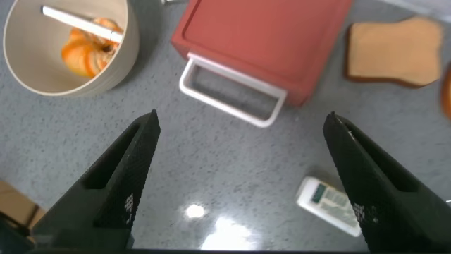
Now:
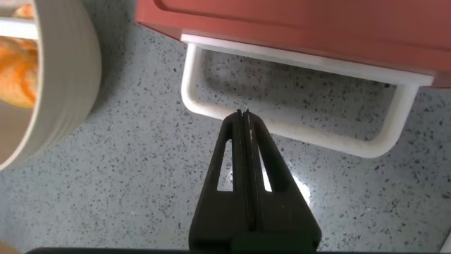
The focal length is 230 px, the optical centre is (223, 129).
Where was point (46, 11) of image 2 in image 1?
[129, 25]
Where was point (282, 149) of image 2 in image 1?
[225, 128]
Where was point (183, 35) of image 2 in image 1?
[189, 52]
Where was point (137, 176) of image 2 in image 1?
hidden
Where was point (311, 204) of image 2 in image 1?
[235, 163]
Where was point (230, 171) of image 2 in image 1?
[193, 137]
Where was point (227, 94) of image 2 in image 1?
[202, 93]
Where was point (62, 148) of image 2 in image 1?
[82, 107]
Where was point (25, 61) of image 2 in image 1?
[90, 45]
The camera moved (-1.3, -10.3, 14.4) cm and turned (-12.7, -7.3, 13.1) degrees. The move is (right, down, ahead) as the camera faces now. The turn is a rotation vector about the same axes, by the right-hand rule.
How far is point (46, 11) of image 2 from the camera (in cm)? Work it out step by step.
In image 1: (129, 25)
Lens distortion: small
Corrected for the turn = (129, 25) rotated by (12.7, 7.3, -13.1) degrees = (124, -12)
Shift in x = 124 − 46 = 78 px
Pixels from centre = 124 − 223 = -99 px
Depth = (focal length × move right − pixels from centre × move ahead) ÷ shift = (230 × (-1.3) − (-99) × 14.4) ÷ 78 = (-299 − (-1425.6)) ÷ 78 = 1126.6 ÷ 78 = 14.4 cm
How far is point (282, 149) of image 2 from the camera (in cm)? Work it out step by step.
In image 1: (225, 128)
Lens distortion: small
Corrected for the turn = (225, 128) rotated by (12.7, 7.3, -13.1) degrees = (249, 72)
Shift in y = 72 − 149 = -77 px
Pixels from centre = 72 − 129 = -57 px
Depth = (focal length × move down − pixels from centre × move ahead) ÷ shift = (230 × (-10.3) − (-57) × 14.4) ÷ (-77) = (-2369 − (-820.8)) ÷ (-77) = -1548.2 ÷ (-77) = 20.1 cm
